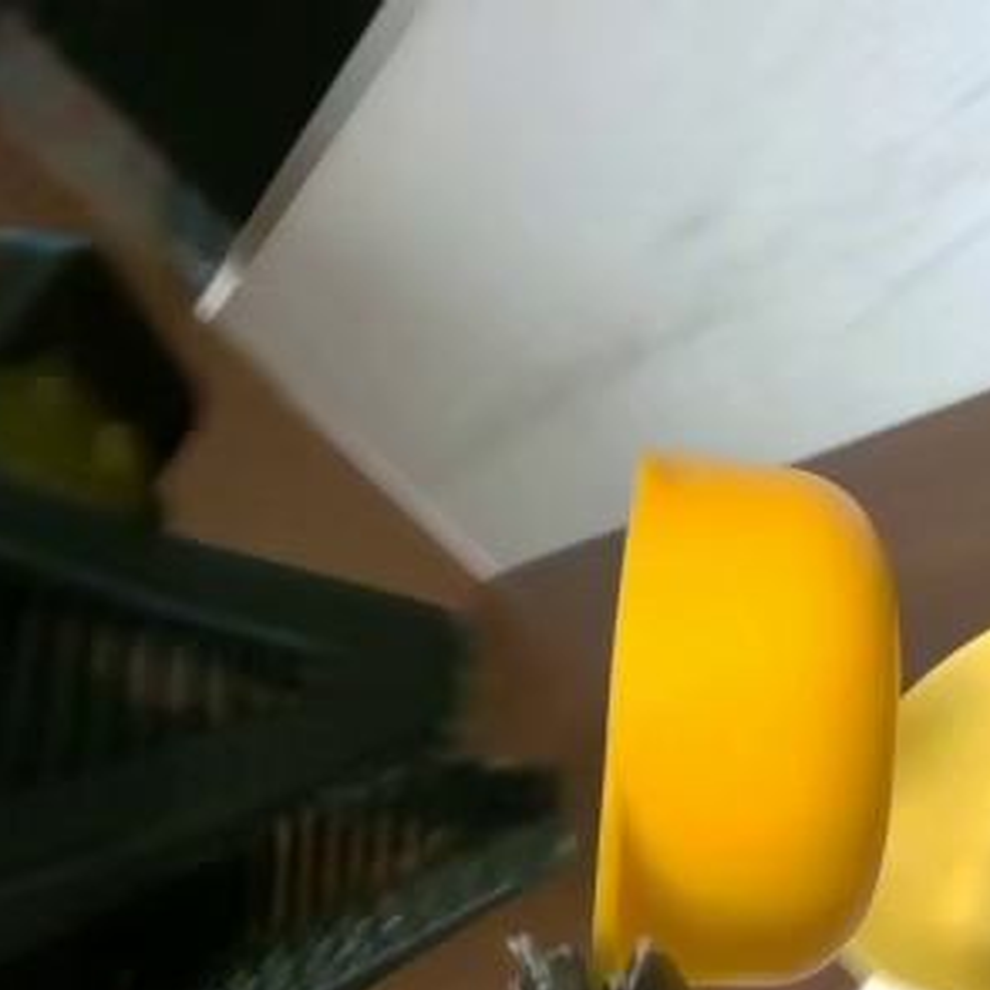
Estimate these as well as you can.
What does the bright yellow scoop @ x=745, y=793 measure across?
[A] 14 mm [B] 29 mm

B

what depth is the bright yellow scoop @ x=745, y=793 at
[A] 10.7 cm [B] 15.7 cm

A

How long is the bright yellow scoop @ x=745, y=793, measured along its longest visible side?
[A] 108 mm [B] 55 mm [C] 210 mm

B

